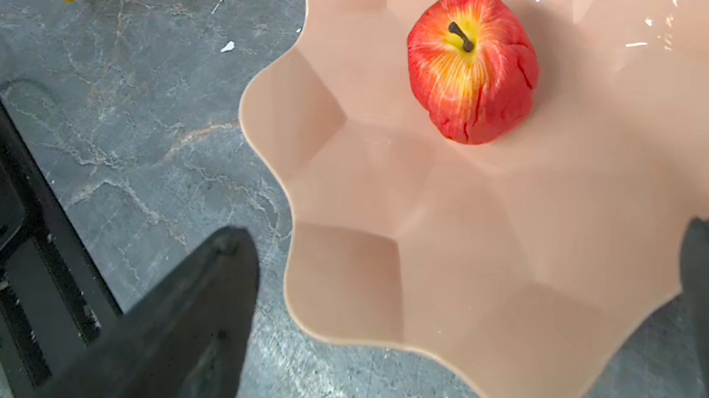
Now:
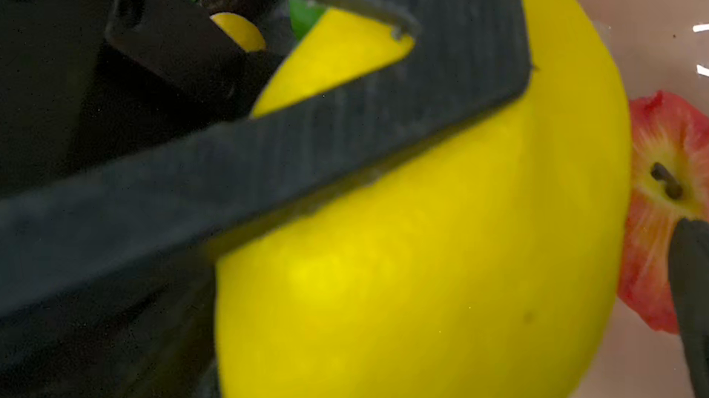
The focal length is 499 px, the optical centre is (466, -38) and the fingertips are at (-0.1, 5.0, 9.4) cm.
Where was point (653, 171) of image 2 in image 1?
[449, 28]
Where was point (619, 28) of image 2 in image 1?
out of view
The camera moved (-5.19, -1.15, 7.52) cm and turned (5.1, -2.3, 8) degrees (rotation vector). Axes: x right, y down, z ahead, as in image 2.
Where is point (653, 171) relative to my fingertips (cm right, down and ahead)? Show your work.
Same point in image 1: (449, 28)
Lens distortion: small
With the camera's turn undone = (449, 28) rotated by (-5.1, 2.3, -8) degrees = (482, 74)
Disparity in x = 482 - 653 = -171 px
Pixels from centre = 482 - 466 = 16 px
Depth = (focal length · move right - pixels from centre · move ahead) / disparity = (499 · (-5.19) - 16 · 7.52) / (-171) = (-2589.81 - 120.32) / (-171) = -2710.13 / (-171) = 15.8 cm
Right of the camera ≈ 5.9 cm
Down from the camera ≈ 6.2 cm
Offset = (right, down, depth) - fingertips = (5.9, 6.2, 15.8) - (-0.1, 5.0, 9.4) = (6.0, 1.2, 6.4) cm
Between the fingers? no
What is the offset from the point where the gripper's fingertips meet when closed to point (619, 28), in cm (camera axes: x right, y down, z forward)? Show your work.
Same point in image 1: out of view, so can't triangulate
Depth by eye ≈ 24.7 cm
Right of the camera ≈ 7.6 cm
Down from the camera ≈ 3.1 cm
Offset = (right, down, depth) - fingertips = (7.6, 3.1, 24.7) - (-0.1, 5.0, 9.4) = (7.7, -1.9, 15.3) cm
Between the fingers? no
